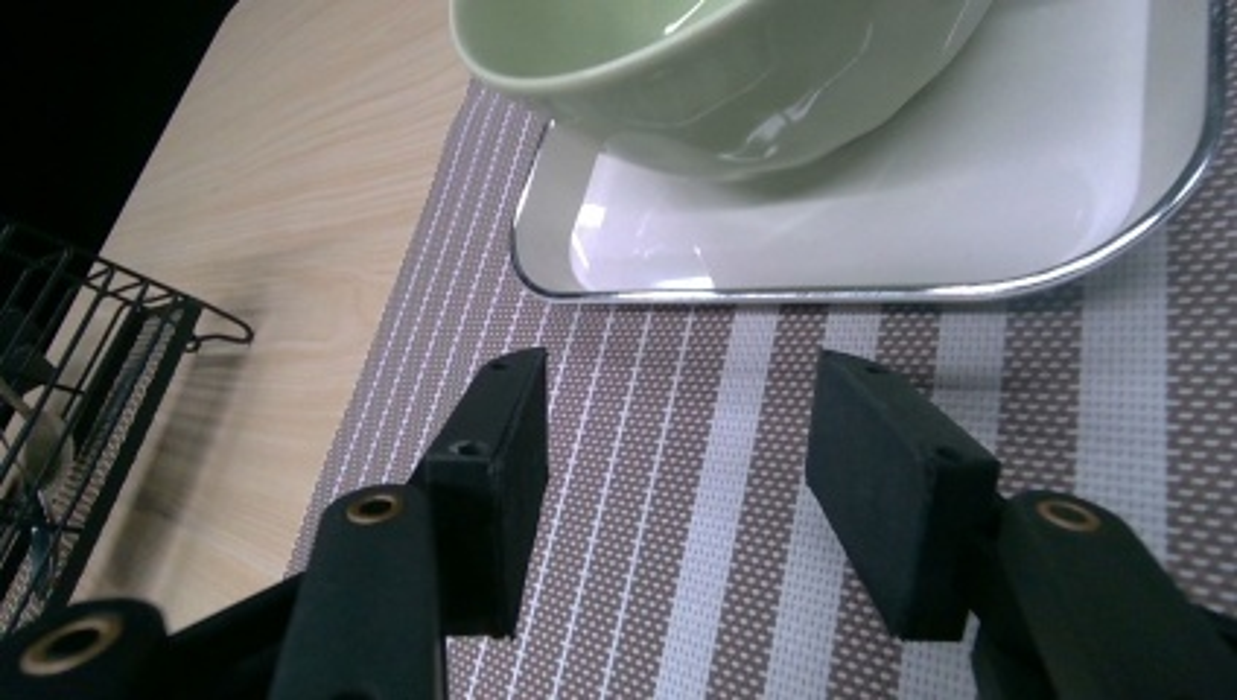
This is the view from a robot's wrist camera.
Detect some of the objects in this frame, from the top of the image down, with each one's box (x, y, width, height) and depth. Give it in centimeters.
1. white enamel tray: [511, 0, 714, 303]; 12.2 cm
2. light green bowl: [452, 0, 540, 178]; 10.3 cm
3. striped woven placemat: [292, 88, 945, 609]; 13.7 cm

